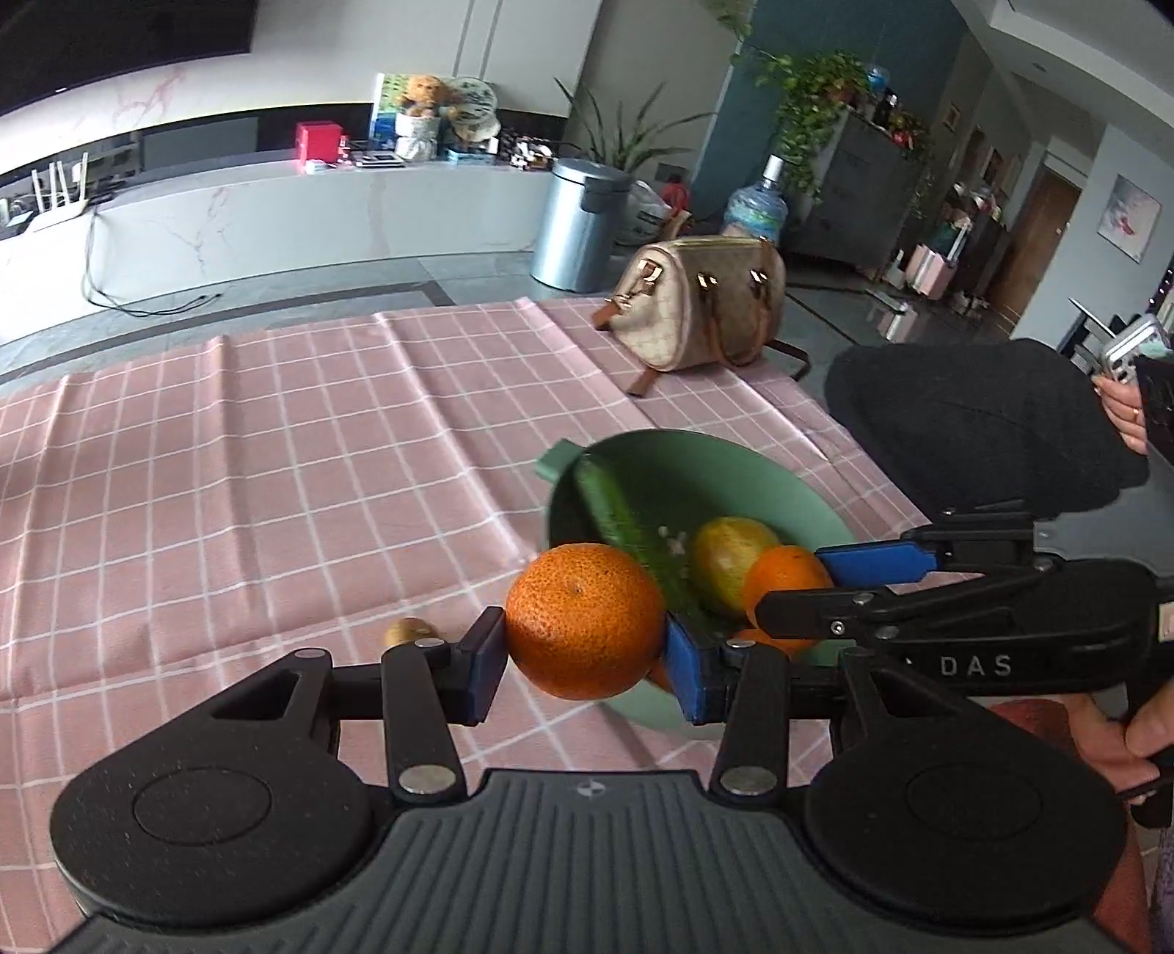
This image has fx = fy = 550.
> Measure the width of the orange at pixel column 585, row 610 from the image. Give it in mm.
40 mm
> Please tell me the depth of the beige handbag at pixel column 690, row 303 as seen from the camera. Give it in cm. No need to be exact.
50 cm
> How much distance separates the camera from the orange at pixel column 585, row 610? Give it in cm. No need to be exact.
13 cm
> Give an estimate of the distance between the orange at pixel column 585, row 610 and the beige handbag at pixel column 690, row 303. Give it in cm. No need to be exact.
43 cm
